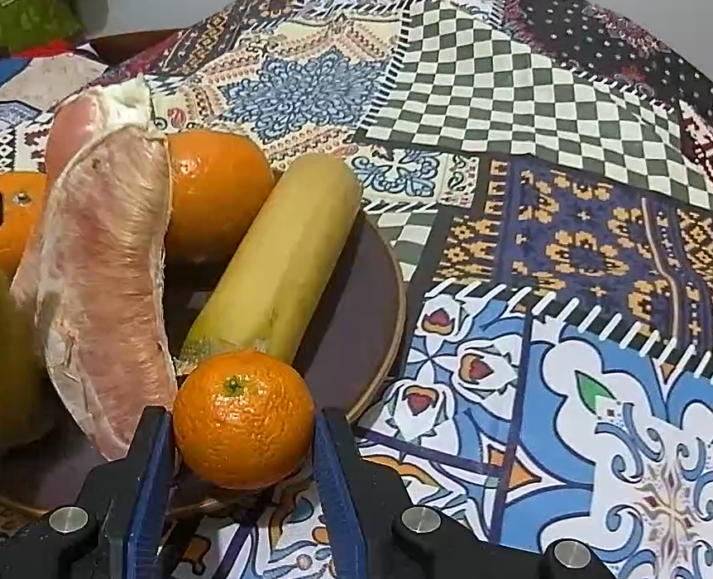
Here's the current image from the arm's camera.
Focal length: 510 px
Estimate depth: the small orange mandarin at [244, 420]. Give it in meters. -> Depth: 0.109 m.
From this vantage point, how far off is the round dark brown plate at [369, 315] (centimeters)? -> Somewhere near 17.5 cm.
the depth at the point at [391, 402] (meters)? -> 0.163 m, roughly.
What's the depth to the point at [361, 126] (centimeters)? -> Approximately 30.9 cm.
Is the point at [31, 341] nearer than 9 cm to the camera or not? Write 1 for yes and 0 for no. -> 0
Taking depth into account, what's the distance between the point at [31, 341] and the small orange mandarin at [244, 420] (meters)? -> About 0.076 m.
